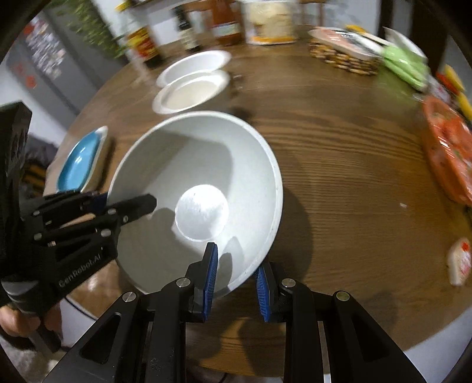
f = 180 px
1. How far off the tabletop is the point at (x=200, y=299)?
3.5 inches.
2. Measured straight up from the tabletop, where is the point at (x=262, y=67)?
0.0 inches.
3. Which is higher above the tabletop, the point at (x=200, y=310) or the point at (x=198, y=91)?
The point at (x=200, y=310).
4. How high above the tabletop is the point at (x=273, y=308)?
3.4 inches.
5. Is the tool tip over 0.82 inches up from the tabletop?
Yes.
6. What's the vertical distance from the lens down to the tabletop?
6.4 inches.
